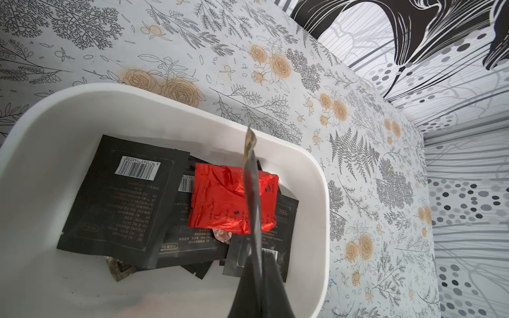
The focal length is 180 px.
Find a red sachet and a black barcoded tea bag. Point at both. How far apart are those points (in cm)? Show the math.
Red sachet: at (218, 201), depth ≈ 16.2 cm
Black barcoded tea bag: at (115, 225), depth ≈ 13.9 cm
Difference in the image plane ≈ 7.7 cm
Depth difference = 16.2 − 13.9 = 2.3 cm
Total distance = √(difference in the image plane² + depth difference²) = √(7.7² + 2.3²) = 8.0 cm
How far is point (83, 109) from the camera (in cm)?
12.2
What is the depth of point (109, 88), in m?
0.120
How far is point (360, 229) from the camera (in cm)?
31.5
